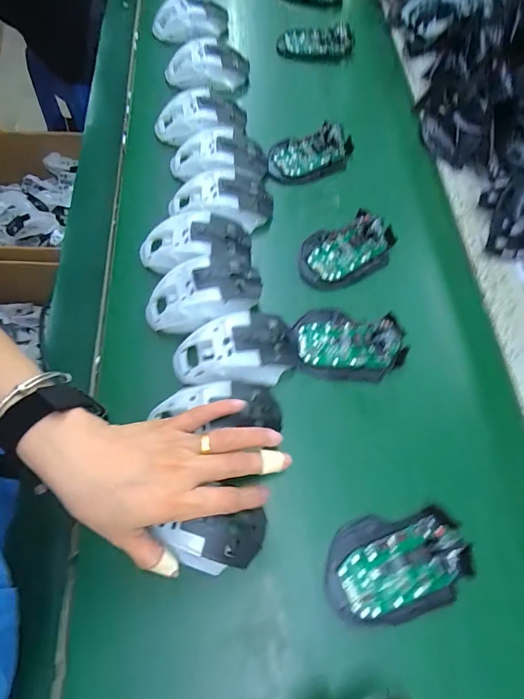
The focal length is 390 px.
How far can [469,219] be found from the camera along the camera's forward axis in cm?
46.6

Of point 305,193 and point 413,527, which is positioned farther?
point 305,193

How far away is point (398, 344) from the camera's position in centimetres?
38.0

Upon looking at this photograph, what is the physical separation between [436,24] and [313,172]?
0.368 meters

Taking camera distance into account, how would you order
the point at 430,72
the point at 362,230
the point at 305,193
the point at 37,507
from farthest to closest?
the point at 430,72 → the point at 305,193 → the point at 362,230 → the point at 37,507

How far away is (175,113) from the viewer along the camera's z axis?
49.0cm

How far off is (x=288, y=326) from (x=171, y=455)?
6.97 inches

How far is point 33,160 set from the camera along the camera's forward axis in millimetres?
1030

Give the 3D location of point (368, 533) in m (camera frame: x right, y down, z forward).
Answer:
(0.087, 0.150, 0.318)

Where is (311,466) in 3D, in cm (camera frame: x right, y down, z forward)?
(4.7, 11.0, 36.8)

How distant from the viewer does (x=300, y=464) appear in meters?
0.366

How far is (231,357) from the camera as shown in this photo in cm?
34.5

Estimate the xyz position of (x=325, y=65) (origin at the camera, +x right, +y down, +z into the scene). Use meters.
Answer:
(0.099, -0.447, 0.612)

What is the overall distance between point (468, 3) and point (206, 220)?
58.3cm

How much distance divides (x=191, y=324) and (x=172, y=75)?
39.0 centimetres

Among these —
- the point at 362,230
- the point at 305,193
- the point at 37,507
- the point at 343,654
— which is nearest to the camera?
the point at 343,654

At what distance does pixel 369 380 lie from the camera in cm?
37.8

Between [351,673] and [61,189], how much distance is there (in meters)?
1.157

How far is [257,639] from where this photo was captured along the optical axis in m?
0.290

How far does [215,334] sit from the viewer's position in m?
0.359

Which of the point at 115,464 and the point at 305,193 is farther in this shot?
the point at 305,193

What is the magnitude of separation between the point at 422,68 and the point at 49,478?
72.7 centimetres

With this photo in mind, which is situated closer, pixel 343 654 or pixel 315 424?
pixel 343 654
